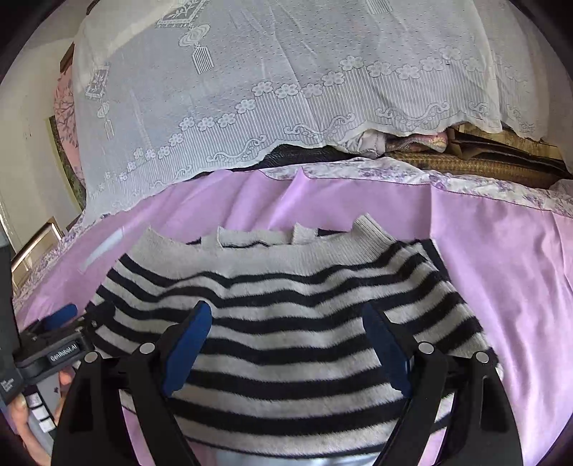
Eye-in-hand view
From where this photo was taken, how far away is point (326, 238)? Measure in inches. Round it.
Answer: 11 inches
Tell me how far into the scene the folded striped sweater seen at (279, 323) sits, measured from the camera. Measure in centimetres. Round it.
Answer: 17 centimetres
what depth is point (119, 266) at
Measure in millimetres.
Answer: 227 millimetres
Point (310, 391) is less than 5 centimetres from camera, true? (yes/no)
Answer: No
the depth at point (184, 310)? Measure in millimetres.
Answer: 184 millimetres
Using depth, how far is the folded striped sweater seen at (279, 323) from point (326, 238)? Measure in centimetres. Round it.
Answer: 13 centimetres
